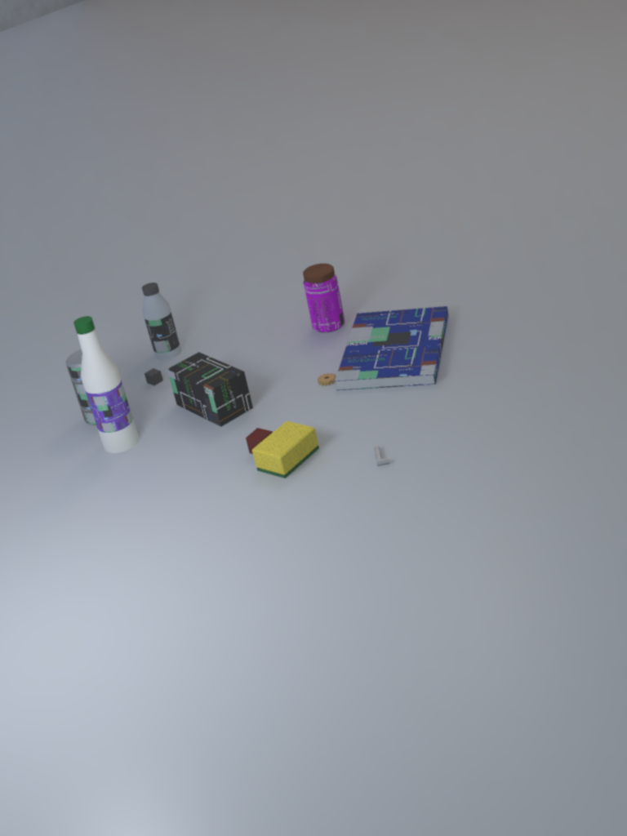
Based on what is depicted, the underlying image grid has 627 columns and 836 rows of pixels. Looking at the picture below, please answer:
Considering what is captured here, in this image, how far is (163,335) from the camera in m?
2.139

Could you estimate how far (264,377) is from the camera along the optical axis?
2034 mm

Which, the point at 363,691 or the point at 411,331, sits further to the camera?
the point at 411,331

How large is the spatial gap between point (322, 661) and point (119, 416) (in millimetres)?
652

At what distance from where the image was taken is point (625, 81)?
308.9 cm

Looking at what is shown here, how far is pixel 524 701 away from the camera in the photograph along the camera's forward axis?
4.201ft

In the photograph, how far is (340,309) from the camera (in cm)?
212.7

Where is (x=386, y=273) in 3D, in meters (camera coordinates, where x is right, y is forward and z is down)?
(0.147, 2.317, -0.291)

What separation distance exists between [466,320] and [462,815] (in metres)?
1.090

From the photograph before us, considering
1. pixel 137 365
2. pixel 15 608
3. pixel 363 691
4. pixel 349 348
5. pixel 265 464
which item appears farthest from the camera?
pixel 137 365

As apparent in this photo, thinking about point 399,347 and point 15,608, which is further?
point 399,347

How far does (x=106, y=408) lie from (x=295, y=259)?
0.744 meters

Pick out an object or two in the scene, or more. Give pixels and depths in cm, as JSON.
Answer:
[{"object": "jar", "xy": [323, 298], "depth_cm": 209.6}, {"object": "bottle", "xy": [104, 391], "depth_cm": 184.5}]

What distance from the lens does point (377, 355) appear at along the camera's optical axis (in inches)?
78.25

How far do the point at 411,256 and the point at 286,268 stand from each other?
266mm

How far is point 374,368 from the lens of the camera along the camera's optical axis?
195.0 cm

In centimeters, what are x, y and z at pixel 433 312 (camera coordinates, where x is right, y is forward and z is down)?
(21.7, 209.0, -19.1)

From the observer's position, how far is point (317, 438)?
1.792 meters
